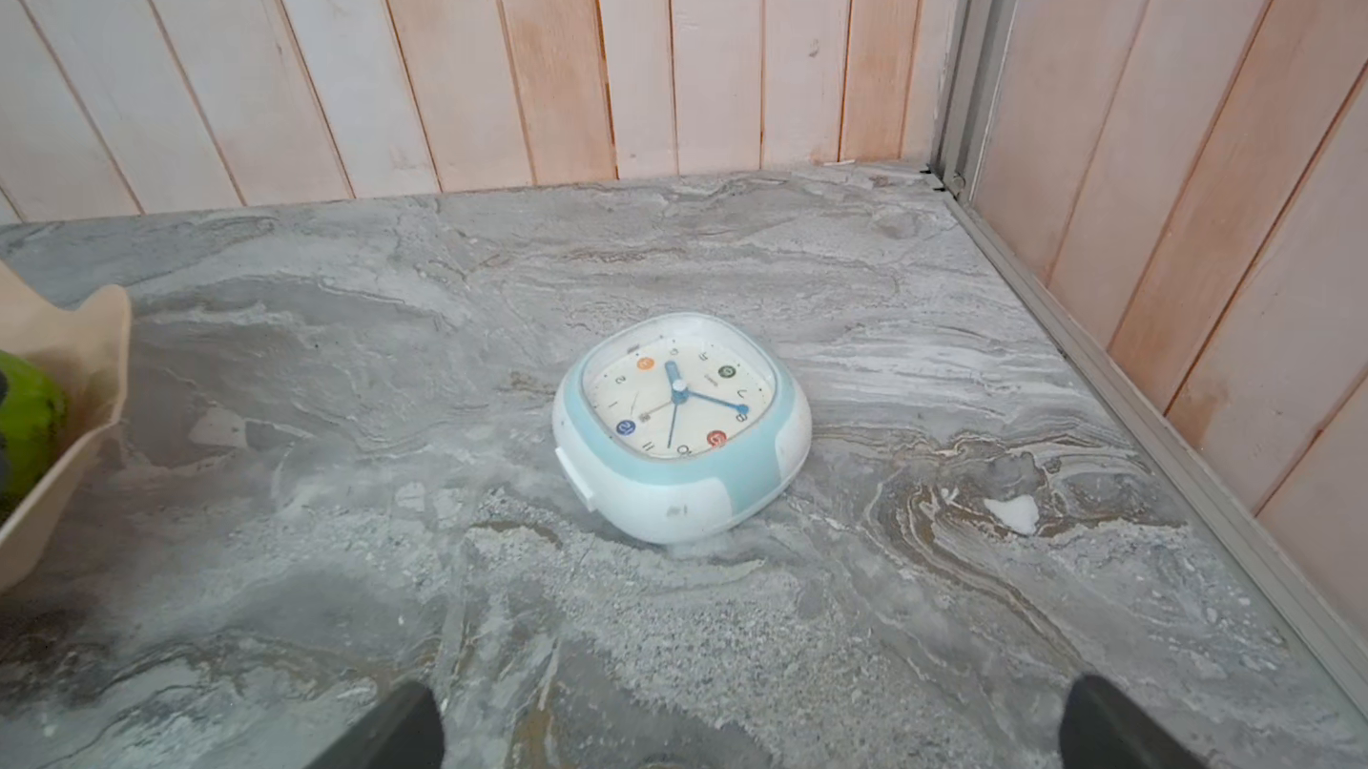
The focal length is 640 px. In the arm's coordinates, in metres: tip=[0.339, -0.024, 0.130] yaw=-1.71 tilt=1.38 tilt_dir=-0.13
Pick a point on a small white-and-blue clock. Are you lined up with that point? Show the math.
Small white-and-blue clock: pixel (680, 424)
Going straight down, the gripper lands: below the picture
Gap right in the picture ~ -0.033 m
Gap up in the picture ~ 0.141 m
Picture right, in the arm's axes = (cos(yaw), sin(yaw)) = (cos(-1.71), sin(-1.71)) = (-0.139, -0.990)
Picture up, in the arm's axes = (-sin(yaw), cos(yaw)) = (0.990, -0.139)
Move = gap right * picture right + gap up * picture up = -0.033 * (-0.139, -0.990) + 0.141 * (0.990, -0.139) = (0.144, 0.013) m
Target = tip + move = (0.339, -0.024) + (0.144, 0.013) = (0.483, -0.011) m
Distance to move = sqrt(0.144**2 + 0.013**2) = 0.145 m
Lined up (within 0.02 m)? 0.145 >= 0.02, so no
